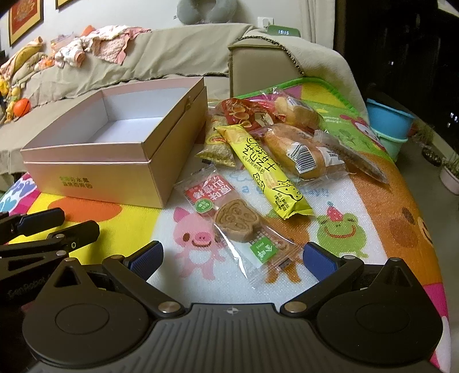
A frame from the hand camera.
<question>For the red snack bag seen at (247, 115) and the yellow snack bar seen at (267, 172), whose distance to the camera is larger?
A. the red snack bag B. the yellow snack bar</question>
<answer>A.</answer>
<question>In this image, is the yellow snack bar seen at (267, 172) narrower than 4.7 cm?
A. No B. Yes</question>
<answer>B.</answer>
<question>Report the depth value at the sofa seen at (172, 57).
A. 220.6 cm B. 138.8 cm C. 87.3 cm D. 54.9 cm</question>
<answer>C.</answer>
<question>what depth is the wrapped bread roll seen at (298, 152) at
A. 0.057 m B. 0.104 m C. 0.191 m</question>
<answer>C.</answer>
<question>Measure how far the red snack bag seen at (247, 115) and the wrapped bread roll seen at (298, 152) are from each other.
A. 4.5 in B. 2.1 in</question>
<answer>A.</answer>
